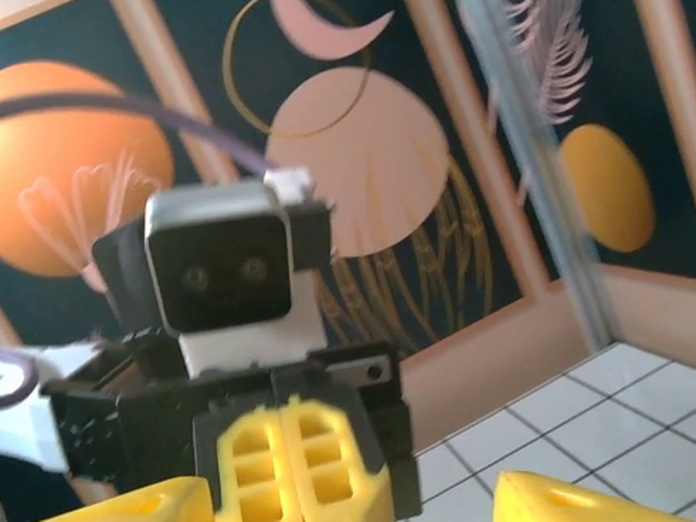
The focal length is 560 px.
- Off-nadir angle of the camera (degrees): 80
